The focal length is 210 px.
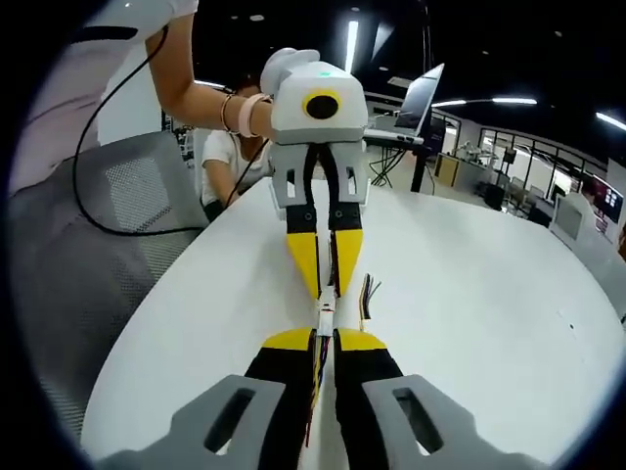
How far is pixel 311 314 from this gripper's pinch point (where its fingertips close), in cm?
4.8

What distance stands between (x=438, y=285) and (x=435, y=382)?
12.4cm

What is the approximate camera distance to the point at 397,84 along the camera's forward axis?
373.6 centimetres

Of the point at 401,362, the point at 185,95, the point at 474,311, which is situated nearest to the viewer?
the point at 401,362

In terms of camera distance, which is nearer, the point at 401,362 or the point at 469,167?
the point at 401,362

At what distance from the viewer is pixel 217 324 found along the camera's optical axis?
14.9cm

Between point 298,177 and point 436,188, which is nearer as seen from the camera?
point 298,177

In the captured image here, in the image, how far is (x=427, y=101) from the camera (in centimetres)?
40.4

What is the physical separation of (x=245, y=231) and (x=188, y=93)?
0.26 m

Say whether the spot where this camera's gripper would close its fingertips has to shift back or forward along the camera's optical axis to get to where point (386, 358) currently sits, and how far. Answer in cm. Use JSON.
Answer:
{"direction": "back", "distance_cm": 5.6}

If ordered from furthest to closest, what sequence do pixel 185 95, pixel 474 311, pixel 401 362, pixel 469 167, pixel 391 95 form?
pixel 391 95
pixel 469 167
pixel 185 95
pixel 474 311
pixel 401 362

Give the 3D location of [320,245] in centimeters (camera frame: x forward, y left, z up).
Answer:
(26.5, -0.1, -0.9)

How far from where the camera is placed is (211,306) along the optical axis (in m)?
0.16

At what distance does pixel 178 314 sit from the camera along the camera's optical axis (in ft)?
0.48

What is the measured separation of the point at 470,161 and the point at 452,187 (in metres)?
0.98

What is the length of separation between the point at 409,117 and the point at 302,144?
56.2 cm

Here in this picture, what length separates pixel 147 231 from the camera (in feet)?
0.62

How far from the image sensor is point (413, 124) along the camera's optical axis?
1.570 ft

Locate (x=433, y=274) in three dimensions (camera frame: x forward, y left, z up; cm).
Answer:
(22.6, -14.2, -4.5)

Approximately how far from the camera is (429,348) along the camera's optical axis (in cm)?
14.0

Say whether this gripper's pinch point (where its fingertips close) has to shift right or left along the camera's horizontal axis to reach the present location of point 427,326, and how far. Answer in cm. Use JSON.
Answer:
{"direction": "right", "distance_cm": 8.9}

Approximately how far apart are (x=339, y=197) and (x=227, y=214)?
24.3 centimetres

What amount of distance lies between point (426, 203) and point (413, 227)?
0.18 m

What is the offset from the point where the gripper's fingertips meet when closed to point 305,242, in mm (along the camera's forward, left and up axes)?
(17, 21, 53)

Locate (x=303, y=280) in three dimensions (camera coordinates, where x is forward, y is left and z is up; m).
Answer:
(0.208, 0.016, -0.043)

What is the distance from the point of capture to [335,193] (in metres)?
0.16

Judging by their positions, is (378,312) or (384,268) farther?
(384,268)
